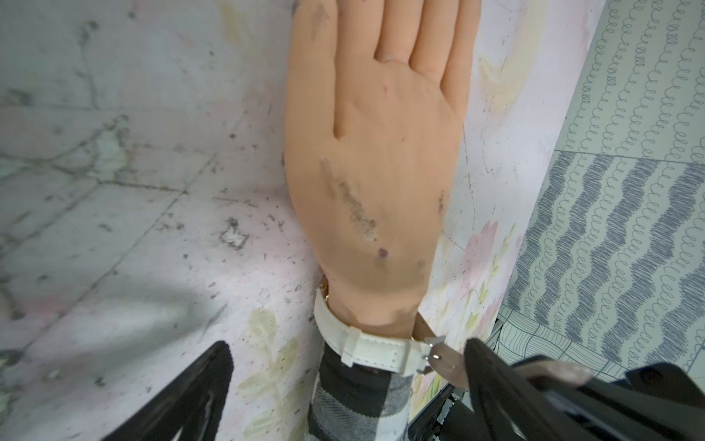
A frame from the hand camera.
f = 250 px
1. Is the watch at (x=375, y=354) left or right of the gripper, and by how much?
right by 1.3 centimetres
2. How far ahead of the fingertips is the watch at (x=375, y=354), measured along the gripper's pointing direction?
approximately 1.5 centimetres
